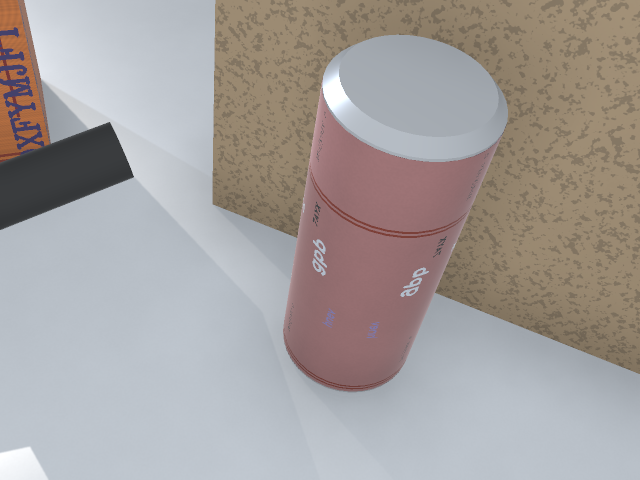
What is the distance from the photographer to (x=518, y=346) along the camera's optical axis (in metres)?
0.305

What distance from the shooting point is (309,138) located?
28.3cm

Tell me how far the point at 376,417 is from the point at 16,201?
155 millimetres

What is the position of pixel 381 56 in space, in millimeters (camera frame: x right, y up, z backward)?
(18, 52, -200)

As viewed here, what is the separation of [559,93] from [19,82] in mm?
217

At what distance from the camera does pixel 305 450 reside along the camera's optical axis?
26.3 centimetres

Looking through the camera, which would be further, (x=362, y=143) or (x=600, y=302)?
(x=600, y=302)

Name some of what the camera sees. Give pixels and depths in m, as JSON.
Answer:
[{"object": "can", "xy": [385, 202], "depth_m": 0.194}]

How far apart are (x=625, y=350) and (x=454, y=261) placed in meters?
0.081

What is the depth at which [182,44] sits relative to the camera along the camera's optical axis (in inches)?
16.30

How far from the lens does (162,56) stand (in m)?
0.404

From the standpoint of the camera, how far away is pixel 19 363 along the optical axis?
271 millimetres

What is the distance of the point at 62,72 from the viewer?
0.384 meters

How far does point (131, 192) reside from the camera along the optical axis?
334mm

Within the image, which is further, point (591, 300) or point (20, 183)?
point (591, 300)

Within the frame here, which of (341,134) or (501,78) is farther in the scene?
(501,78)

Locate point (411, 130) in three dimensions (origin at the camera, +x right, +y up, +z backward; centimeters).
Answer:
(2.4, 2.8, -18.1)

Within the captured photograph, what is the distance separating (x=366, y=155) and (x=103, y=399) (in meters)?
0.149
